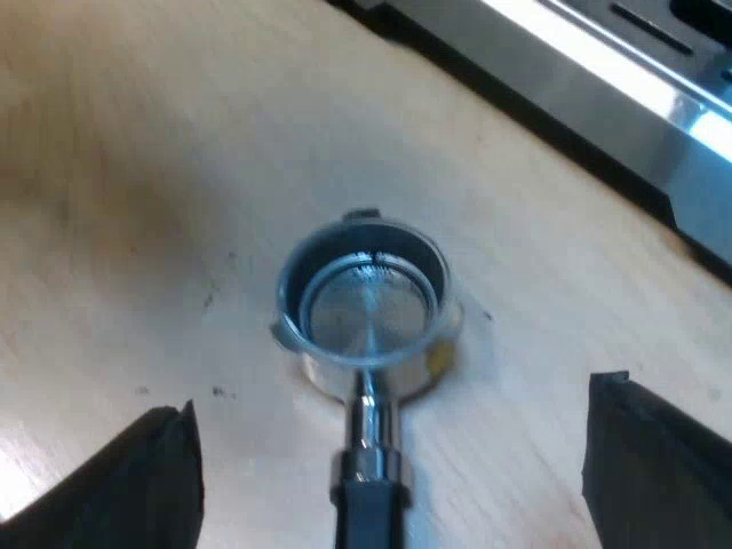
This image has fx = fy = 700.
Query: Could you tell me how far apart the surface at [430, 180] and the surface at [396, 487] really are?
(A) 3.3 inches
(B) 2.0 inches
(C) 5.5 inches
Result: (C) 5.5 inches
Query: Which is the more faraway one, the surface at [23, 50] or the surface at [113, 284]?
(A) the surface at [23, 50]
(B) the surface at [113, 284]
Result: (A) the surface at [23, 50]
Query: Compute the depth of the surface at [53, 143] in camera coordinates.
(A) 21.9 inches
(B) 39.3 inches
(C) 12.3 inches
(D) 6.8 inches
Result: (C) 12.3 inches
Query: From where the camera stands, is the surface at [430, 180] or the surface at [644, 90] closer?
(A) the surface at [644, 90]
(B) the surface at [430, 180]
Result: (A) the surface at [644, 90]
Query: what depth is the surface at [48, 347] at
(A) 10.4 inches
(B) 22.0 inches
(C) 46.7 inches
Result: (A) 10.4 inches
